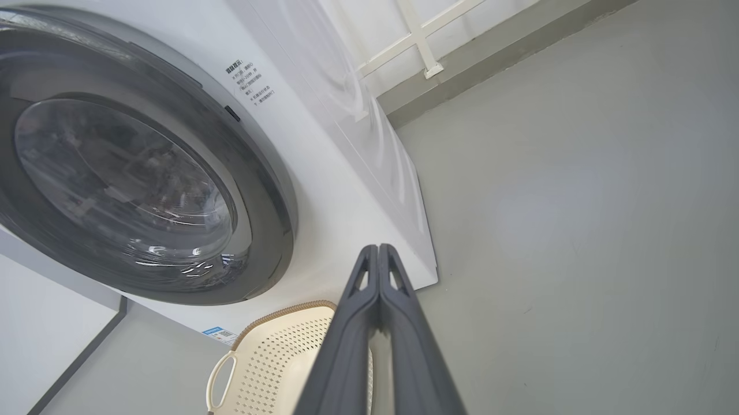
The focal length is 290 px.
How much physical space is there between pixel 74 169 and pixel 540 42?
1.21 m

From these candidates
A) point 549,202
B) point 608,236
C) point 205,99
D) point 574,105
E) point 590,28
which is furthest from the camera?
point 590,28

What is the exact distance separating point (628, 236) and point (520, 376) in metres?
0.27

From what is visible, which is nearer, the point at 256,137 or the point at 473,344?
the point at 256,137

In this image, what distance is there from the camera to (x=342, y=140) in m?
0.36

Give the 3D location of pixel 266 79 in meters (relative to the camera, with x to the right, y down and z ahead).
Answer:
(-0.105, -0.134, 0.287)

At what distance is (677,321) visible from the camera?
0.33 m

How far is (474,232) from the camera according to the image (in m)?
0.58

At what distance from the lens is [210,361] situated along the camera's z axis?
30.26 inches

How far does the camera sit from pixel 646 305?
1.169 ft

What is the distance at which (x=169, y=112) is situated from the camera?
0.889ft

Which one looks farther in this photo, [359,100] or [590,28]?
[590,28]

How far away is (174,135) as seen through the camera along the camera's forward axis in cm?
29.5

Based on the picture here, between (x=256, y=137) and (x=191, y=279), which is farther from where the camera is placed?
(x=191, y=279)

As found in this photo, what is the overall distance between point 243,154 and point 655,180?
0.63 metres

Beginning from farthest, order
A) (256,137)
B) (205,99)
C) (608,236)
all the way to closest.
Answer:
(608,236) > (256,137) > (205,99)

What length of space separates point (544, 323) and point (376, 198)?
1.000 feet

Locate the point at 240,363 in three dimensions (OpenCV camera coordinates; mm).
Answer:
(-253, 302, 551)

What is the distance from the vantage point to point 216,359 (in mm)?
762

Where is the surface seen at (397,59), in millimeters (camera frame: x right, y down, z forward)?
(109, -584, 1080)

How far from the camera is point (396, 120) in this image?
1.06 meters

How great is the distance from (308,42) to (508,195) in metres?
0.48

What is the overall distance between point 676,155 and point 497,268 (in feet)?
1.17
